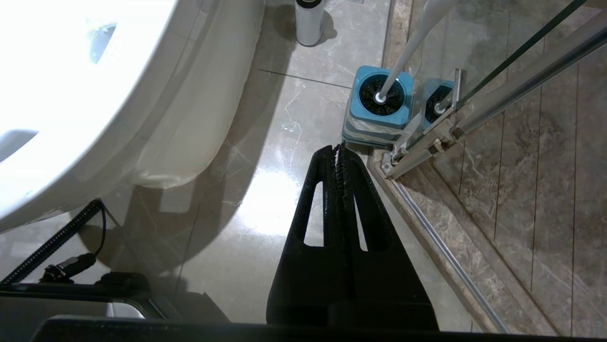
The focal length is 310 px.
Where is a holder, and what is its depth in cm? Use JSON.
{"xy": [379, 118], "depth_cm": 49.7}
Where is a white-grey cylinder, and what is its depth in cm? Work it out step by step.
Pixel: (309, 21)
Edge pixels: (296, 23), (323, 23)
Size in the image = 323 - 296 = 27 px
True size ≈ 5.6 cm
Depth = focal length × true size / size in the image = 310 × 5.6 / 27 = 64.3 cm
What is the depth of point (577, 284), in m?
0.56
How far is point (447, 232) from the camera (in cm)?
55.3
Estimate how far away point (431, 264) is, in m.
0.59
